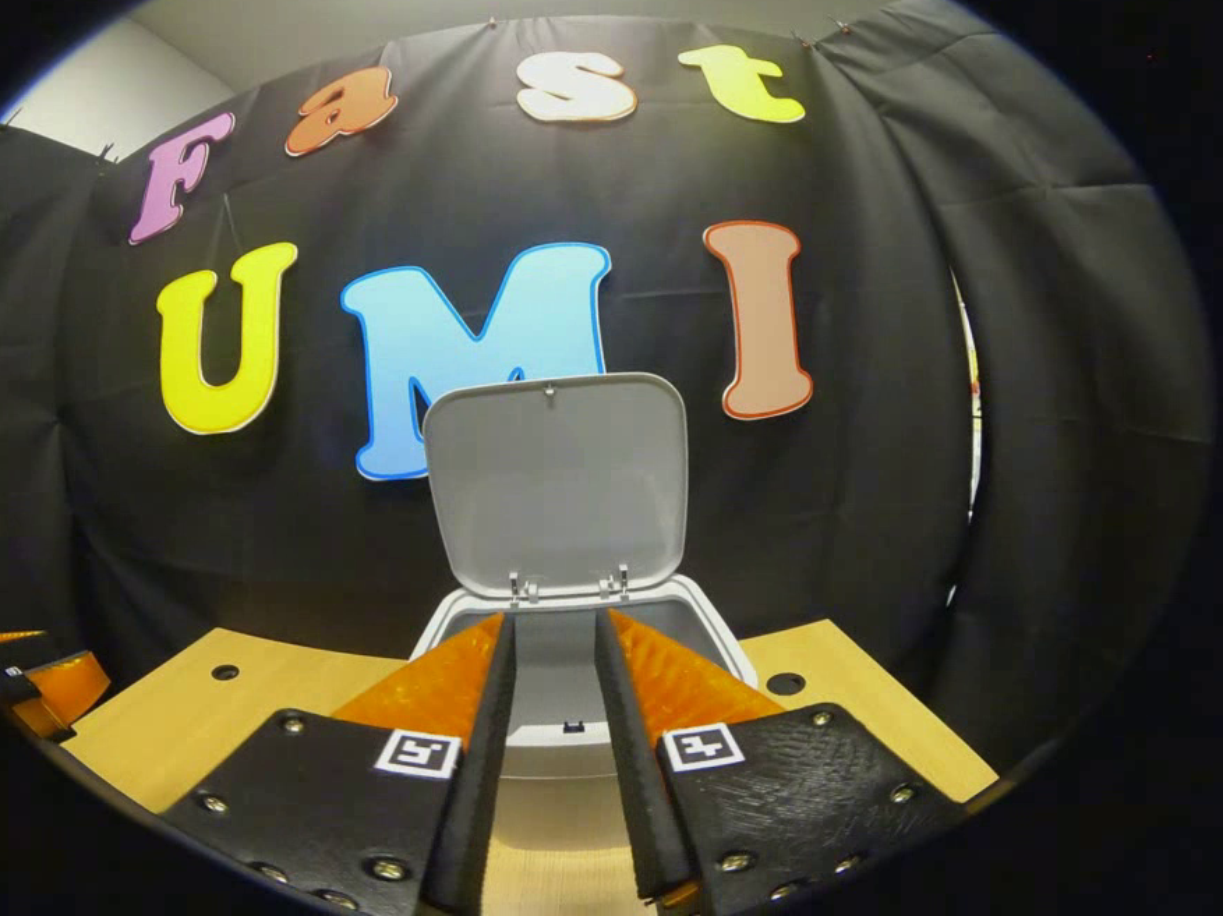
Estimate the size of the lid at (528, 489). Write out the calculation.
Real size ≈ 18.9 cm
Edge pixels: (432, 497), (686, 476)
Size in the image = √((686 − 432)² + (497 − 476)²) = 255 px
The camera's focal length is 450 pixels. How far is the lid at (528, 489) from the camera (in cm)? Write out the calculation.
Distance = focal length × real size / size in the image = 450 × 18.9 / 255 = 33.4 cm
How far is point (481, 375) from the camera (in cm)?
50.5
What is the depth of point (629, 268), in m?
0.50
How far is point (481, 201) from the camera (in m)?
0.51
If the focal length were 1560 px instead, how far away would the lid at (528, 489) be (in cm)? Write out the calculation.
Distance = focal length × real size / size in the image = 1560 × 18.9 / 255 = 115.6 cm
